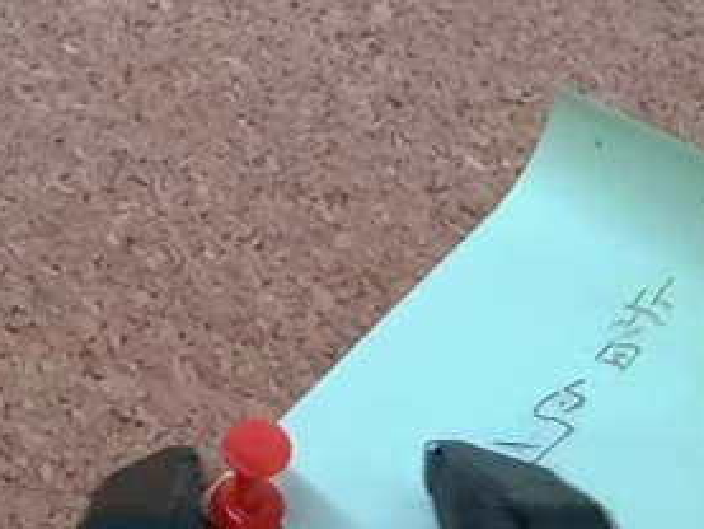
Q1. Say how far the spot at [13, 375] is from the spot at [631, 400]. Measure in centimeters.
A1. Approx. 6.8cm

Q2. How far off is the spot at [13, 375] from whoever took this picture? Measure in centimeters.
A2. Approx. 10.7cm

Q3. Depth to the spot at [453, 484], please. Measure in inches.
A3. Approx. 3.7in

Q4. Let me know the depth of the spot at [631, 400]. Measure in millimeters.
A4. Approx. 113mm

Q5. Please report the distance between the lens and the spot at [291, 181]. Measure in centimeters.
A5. Approx. 13.0cm

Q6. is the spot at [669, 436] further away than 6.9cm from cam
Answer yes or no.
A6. Yes

